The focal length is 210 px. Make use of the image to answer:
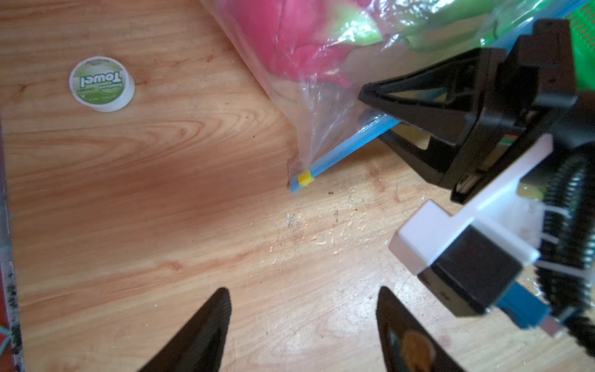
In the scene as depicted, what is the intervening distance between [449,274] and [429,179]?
0.091m

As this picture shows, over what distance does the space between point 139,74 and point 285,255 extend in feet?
0.711

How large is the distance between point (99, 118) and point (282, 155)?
0.170 meters

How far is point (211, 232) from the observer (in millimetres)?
193

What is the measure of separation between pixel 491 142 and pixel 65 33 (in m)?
0.357

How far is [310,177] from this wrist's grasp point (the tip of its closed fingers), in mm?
111

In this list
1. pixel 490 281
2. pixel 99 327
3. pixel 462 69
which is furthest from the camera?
pixel 99 327

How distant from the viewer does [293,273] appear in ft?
0.652

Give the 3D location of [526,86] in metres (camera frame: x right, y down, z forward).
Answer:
(0.111, -0.043, 0.102)

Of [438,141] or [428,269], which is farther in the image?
[438,141]

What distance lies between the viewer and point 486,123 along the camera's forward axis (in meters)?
0.110

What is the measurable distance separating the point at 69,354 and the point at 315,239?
0.214 meters

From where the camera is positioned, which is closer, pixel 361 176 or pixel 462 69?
pixel 462 69

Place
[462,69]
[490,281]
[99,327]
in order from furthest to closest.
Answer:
[99,327], [462,69], [490,281]

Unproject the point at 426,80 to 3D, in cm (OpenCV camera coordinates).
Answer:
(9.0, -6.7, 15.1)

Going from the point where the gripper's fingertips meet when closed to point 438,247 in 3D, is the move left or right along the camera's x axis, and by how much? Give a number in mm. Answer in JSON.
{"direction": "right", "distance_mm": 61}

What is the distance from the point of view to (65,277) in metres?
0.171

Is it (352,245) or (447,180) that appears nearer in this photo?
(447,180)

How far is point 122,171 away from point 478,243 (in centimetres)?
26.0

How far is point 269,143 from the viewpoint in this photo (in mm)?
213

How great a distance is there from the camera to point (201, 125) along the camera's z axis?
20.5cm

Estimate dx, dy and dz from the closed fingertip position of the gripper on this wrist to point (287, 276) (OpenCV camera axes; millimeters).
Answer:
(-13, 36, 102)

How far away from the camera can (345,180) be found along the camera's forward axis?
22.1 cm

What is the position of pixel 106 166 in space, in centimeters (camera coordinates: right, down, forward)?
(-17.5, -1.2, 18.7)

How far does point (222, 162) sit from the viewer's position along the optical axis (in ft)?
0.666

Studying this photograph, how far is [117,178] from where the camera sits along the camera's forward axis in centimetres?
18.7

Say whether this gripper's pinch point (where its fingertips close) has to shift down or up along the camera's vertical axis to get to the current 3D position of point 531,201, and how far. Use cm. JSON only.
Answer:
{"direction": "up", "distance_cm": 4.0}
